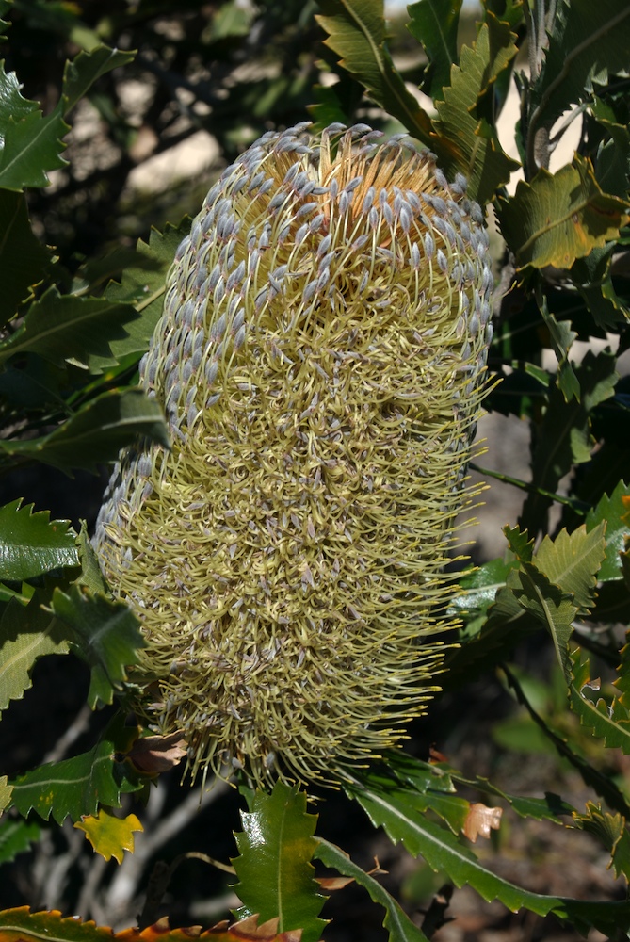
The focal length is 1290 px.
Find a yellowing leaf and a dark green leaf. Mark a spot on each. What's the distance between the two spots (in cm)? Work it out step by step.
Yellowing leaf: pixel (110, 834), depth ≈ 29.9 cm
Dark green leaf: pixel (464, 121), depth ≈ 30.0 cm
Gap in the image plane ≈ 18.5 cm
Depth gap = 30.0 − 29.9 = 0.1 cm
Straight-line distance = √(gap in the image plane² + depth gap²) = √(18.5² + 0.1²) = 18.5 cm
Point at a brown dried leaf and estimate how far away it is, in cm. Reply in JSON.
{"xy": [157, 753], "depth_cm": 30.4}
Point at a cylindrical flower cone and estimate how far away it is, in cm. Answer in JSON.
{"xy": [306, 454], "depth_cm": 29.0}
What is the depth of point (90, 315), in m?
0.29
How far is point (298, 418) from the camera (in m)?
0.29
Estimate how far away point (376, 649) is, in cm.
30.8
